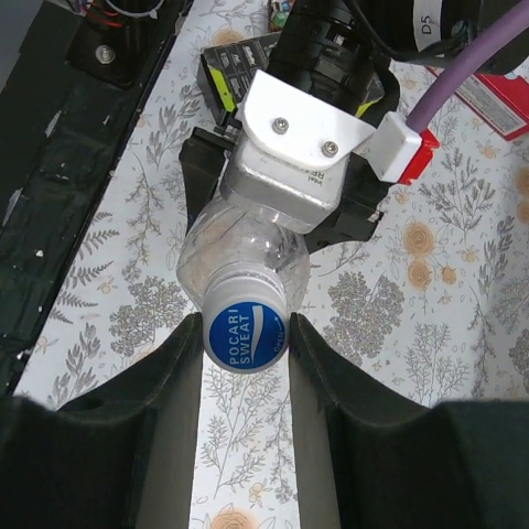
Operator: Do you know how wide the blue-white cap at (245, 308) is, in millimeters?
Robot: 28
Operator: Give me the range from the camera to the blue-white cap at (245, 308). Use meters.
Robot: 0.138
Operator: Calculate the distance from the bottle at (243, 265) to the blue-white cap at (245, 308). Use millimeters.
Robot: 25
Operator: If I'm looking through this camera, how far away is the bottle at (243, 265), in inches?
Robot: 6.2
